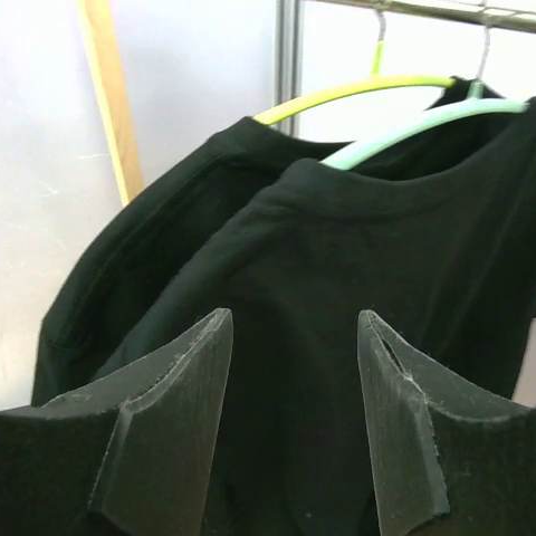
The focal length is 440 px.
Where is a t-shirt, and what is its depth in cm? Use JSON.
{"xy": [128, 265], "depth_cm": 23.4}
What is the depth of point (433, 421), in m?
0.06
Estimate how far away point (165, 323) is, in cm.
19.0
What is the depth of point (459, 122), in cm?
26.9
